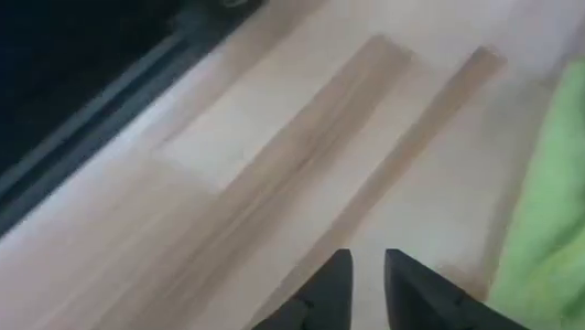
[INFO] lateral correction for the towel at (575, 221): Right
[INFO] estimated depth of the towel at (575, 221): 14.4 centimetres
